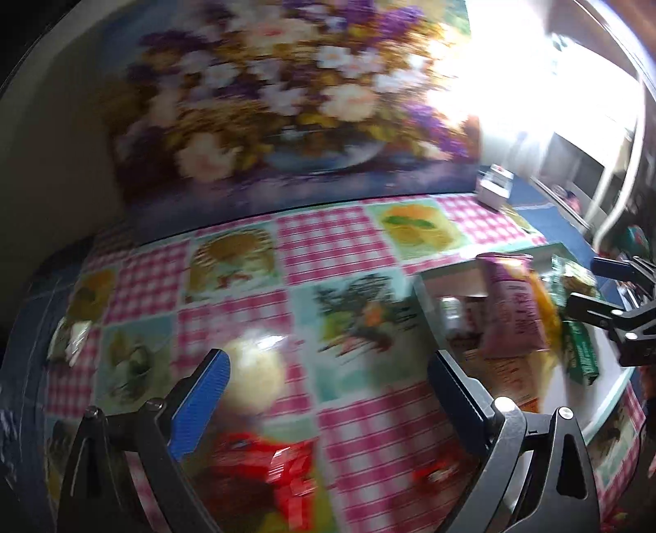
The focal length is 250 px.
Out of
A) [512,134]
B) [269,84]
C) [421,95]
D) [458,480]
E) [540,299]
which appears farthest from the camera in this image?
[512,134]

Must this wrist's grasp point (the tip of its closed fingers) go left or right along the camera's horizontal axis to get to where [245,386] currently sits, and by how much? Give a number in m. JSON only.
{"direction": "left", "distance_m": 0.055}

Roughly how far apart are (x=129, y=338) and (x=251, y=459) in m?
0.20

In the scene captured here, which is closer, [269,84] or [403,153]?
[269,84]

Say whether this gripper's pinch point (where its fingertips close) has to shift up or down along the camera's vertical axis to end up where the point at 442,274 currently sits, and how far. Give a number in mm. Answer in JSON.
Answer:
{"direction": "up", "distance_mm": 42}

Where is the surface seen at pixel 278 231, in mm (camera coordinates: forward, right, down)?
(310, -61, -64)

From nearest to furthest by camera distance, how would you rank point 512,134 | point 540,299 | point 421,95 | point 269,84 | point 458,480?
point 458,480 → point 540,299 → point 269,84 → point 421,95 → point 512,134

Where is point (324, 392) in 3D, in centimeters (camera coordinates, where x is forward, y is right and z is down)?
(18.4, -0.2, 8.6)

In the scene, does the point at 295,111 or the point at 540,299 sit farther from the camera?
the point at 295,111

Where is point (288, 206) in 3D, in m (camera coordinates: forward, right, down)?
(0.338, -0.053, -0.106)

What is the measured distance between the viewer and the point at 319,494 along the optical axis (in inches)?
5.15

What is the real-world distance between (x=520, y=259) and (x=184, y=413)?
263 millimetres

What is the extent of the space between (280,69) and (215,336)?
1.057 ft

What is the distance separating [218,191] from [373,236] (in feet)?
0.70

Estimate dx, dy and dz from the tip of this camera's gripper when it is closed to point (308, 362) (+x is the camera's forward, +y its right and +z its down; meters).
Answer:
(0.070, -0.015, 0.032)

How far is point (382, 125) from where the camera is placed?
29.6cm

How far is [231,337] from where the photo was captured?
0.707 ft

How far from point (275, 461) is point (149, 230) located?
0.35 meters

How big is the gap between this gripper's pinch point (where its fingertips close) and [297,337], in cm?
9.0

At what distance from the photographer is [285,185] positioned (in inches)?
12.65

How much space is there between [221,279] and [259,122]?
20.3 centimetres

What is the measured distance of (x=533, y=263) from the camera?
0.26m

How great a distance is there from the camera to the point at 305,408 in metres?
0.17

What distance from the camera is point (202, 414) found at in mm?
78

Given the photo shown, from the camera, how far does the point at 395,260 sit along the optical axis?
0.27 metres

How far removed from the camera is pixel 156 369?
7.53 inches
